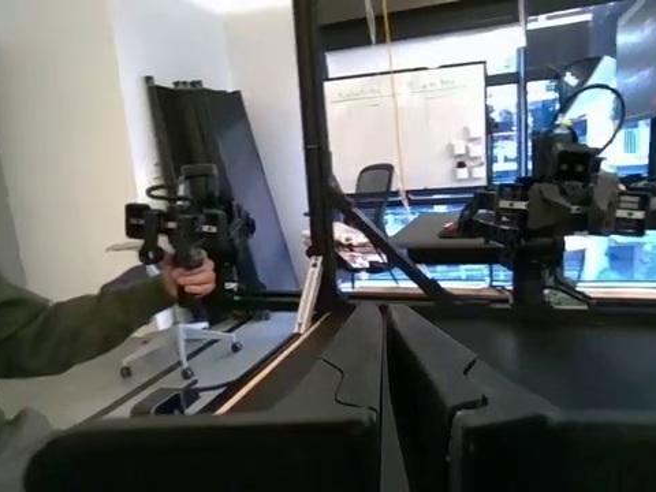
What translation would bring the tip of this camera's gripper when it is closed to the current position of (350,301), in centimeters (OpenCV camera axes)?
(2.7, 8.5, 72.1)

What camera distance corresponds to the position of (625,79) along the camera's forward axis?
122.1 cm

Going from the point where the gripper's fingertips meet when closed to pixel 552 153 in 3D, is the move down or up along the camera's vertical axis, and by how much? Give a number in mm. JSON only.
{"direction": "up", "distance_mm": 140}

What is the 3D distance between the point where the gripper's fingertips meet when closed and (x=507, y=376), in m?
0.49

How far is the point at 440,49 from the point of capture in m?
3.22

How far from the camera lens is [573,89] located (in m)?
2.88

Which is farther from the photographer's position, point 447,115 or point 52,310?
point 447,115

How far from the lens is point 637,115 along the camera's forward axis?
112.4 cm

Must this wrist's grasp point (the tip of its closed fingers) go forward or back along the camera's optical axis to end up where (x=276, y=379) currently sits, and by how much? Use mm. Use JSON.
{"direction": "forward", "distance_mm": 473}

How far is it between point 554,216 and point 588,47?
3.12 metres

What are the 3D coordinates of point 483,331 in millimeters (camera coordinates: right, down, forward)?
(239, 132, 671)

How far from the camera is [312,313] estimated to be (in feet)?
2.65

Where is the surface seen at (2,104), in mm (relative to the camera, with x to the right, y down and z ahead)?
(-2164, -940, 3049)

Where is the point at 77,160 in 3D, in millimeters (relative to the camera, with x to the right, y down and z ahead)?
(-1629, -556, 2968)

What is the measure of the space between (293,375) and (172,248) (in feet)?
0.82

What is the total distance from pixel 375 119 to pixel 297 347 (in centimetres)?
285.6

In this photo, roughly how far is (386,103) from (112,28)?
182.6cm

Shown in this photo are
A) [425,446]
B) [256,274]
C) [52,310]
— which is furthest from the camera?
[256,274]

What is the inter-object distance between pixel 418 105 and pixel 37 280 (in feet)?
9.88

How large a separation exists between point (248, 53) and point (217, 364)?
91.84 inches

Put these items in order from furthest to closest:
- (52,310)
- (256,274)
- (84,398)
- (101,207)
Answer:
(256,274) > (101,207) > (84,398) > (52,310)

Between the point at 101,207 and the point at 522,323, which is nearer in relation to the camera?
the point at 522,323

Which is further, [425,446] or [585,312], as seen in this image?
[585,312]

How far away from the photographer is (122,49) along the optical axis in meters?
2.80

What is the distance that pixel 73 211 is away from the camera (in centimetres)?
305.5

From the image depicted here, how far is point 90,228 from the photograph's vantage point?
3.05 meters

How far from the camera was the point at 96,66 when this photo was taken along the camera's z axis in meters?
2.80
